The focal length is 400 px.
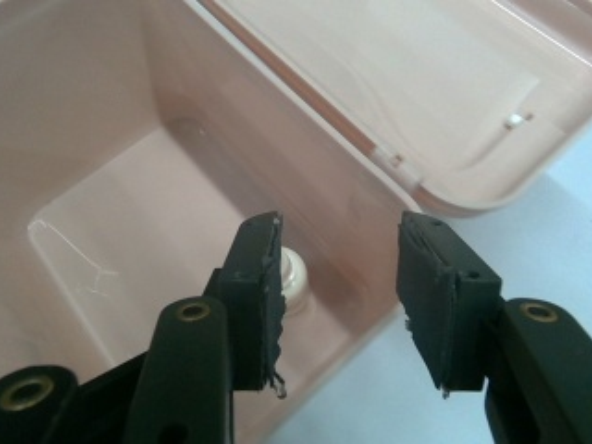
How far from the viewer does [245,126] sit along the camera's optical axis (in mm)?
230

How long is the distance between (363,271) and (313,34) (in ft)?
0.436

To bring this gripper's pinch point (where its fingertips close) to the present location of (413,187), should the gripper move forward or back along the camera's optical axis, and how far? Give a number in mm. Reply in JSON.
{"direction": "forward", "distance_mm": 25}

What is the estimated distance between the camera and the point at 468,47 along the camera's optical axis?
0.693 ft

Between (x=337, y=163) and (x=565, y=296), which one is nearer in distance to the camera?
(x=337, y=163)

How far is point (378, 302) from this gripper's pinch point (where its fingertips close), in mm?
144

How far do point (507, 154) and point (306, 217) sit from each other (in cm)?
12.7

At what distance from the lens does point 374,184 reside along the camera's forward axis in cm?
14.6

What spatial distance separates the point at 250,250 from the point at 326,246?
0.569ft

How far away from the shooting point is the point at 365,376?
23.5cm

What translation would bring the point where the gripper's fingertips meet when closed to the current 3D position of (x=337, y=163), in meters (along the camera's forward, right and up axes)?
(0.049, 0.005, 0.030)

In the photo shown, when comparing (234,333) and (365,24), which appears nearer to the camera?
(234,333)

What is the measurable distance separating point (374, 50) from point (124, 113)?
17.1 centimetres

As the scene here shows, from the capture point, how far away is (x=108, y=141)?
28.1 cm

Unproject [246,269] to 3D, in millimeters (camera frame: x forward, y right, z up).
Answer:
(80, -10, -9)

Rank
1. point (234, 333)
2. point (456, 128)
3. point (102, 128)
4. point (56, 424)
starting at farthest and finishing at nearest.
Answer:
point (102, 128)
point (456, 128)
point (234, 333)
point (56, 424)

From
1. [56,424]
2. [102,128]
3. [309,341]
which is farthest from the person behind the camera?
[102,128]

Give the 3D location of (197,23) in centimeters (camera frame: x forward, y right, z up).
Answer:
(18.9, -4.6, 9.3)

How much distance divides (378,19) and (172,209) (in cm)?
17.6

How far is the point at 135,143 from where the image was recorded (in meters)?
0.296

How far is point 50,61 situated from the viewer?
0.216 m

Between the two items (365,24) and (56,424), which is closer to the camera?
(56,424)

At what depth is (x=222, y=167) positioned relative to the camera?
287 mm

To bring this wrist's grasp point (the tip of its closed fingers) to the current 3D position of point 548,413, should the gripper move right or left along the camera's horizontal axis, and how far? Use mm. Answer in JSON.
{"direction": "right", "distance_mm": 21}

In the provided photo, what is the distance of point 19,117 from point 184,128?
10.3 centimetres

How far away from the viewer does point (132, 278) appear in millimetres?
261

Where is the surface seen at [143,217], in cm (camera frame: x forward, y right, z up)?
(27.6, -10.4, 0.3)
